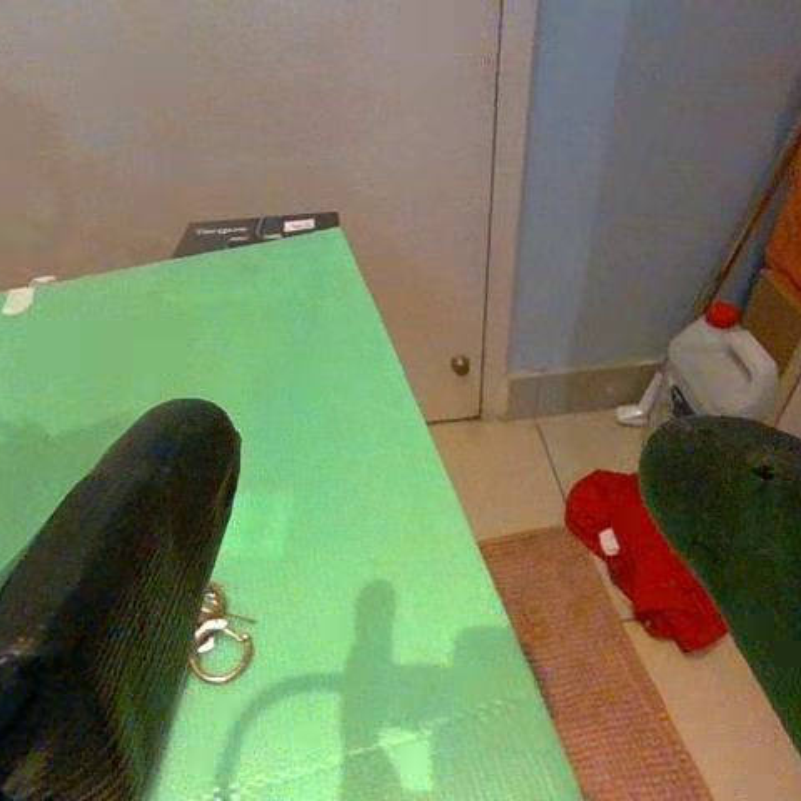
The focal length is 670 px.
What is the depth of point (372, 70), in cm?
77.5
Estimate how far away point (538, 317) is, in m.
1.004
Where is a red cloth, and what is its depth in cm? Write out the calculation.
Pixel: (673, 604)
Edges: (587, 478), (692, 650)
Apparent size = √((692 − 587)² + (650 − 478)²) = 202 px
Actual size ≈ 26.1 cm
Distance from the camera = focal length × actual size ÷ apparent size = 670 × 26.1 ÷ 202 = 86.6 cm
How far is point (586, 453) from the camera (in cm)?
106.0
